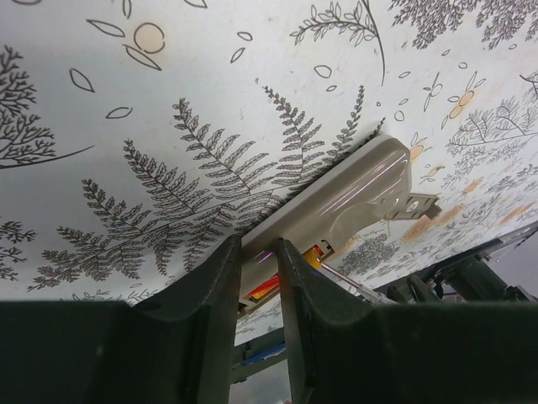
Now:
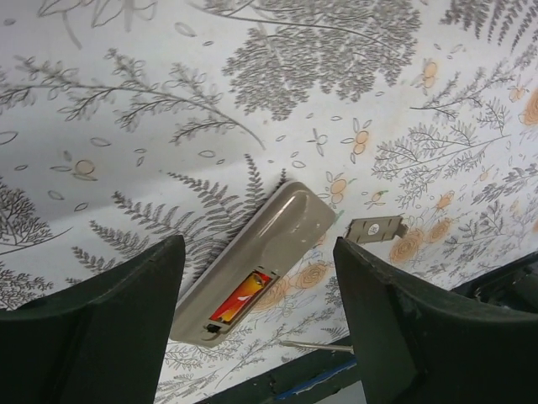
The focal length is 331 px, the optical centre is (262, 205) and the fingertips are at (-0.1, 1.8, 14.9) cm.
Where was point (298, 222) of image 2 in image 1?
[384, 192]
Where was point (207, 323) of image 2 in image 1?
[239, 300]
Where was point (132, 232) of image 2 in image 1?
[179, 170]
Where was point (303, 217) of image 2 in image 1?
[391, 186]
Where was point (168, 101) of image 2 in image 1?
out of view
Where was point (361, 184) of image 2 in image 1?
[431, 155]
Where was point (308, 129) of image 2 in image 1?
[434, 71]
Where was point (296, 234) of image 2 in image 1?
[374, 205]
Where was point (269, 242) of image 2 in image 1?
[345, 212]
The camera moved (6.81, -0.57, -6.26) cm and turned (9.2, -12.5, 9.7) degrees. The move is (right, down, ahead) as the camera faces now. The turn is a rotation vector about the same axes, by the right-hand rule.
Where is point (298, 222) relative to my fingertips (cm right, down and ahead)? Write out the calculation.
Match in image 1: (384, 192)
Lens distortion: small
With the camera's turn undone = (384, 192) rotated by (-9.2, 12.5, -9.7) degrees = (475, 217)
Disparity in x = 475 - 298 = 177 px
Pixels from centre = 475 - 262 = 213 px
Depth = (focal length * move right - pixels from centre * move ahead) / disparity = (331 * 6.81 - 213 * (-6.26)) / 177 = (2254.11 - (-1333.38)) / 177 = 3587.49 / 177 = 20.3 cm
Right of the camera = (x - centre x) * depth / focal length = (298 - 262) * 20.3 / 331 = 2.2 cm
Down from the camera = (y - centre y) * depth / focal length = (222 - 205) * 20.3 / 331 = 1.0 cm
From the fingertips = (right, down, depth) - fingertips = (2.2, 1.0, 20.3) - (-0.1, 1.8, 14.9) = (2.3, -0.8, 5.4) cm
Is that point where the fingertips would close? no
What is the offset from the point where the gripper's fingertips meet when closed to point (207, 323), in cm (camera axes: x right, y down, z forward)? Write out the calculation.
Match in image 1: (239, 300)
Lens distortion: small
With the camera's turn undone = (239, 300) rotated by (-9.2, 12.5, -9.7) degrees = (335, 359)
Disparity in x = 335 - 207 = 128 px
Pixels from centre = 335 - 262 = 73 px
Depth = (focal length * move right - pixels from centre * move ahead) / disparity = (331 * 6.81 - 73 * (-6.26)) / 128 = (2254.11 - (-456.98)) / 128 = 2711.09 / 128 = 21.2 cm
Right of the camera = (x - centre x) * depth / focal length = (207 - 262) * 21.2 / 331 = -3.5 cm
Down from the camera = (y - centre y) * depth / focal length = (323 - 205) * 21.2 / 331 = 7.6 cm
From the fingertips = (right, down, depth) - fingertips = (-3.5, 7.6, 21.2) - (-0.1, 1.8, 14.9) = (-3.4, 5.8, 6.3) cm
Is that point where the fingertips would close? no
